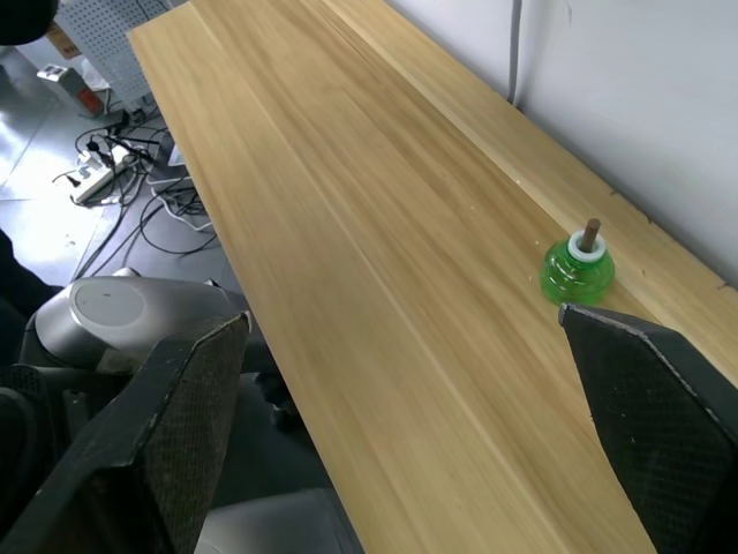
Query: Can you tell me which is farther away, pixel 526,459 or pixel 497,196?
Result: pixel 497,196
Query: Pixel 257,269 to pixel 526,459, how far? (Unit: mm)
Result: 229 millimeters
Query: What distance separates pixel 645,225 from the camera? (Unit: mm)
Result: 324 millimeters
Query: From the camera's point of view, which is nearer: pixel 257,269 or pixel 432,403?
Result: pixel 432,403
